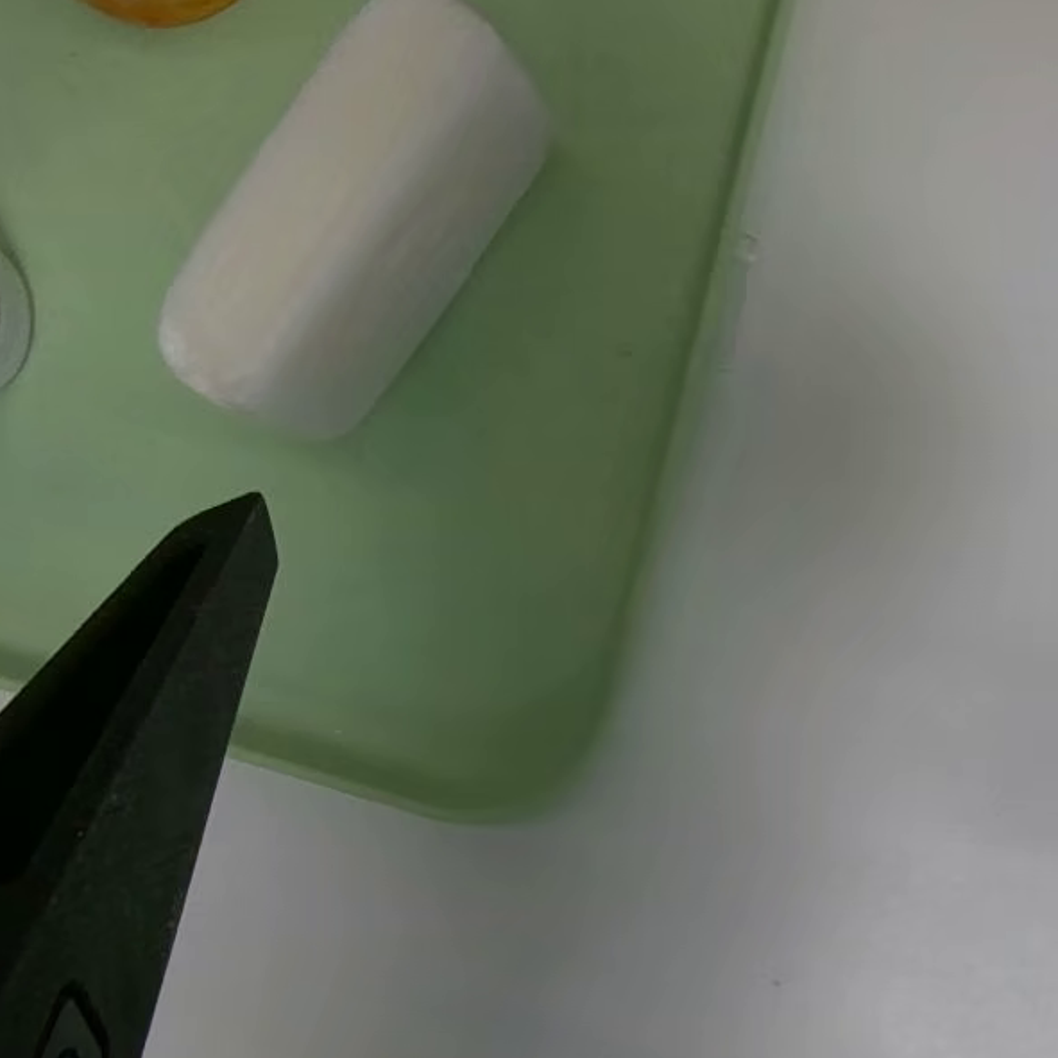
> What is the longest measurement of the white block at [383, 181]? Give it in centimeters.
My estimate is 8 centimeters.
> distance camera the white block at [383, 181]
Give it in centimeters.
Roughly 21 centimeters from the viewpoint.
